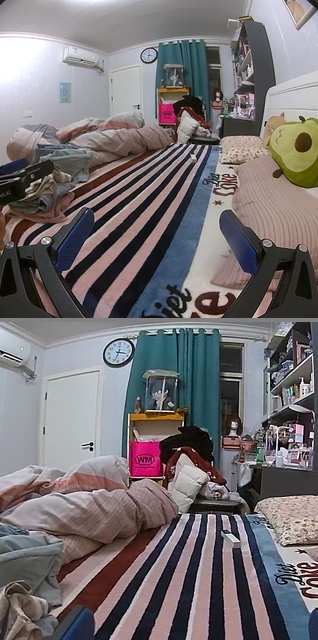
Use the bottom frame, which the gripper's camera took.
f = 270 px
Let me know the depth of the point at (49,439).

roughly 347.3cm

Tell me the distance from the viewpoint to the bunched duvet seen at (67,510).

roughly 80.0cm

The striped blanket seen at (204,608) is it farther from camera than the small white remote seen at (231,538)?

no

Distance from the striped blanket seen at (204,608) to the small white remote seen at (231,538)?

roughly 47.7cm

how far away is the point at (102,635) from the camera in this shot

roughly 42.6cm

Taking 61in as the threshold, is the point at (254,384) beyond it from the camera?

yes

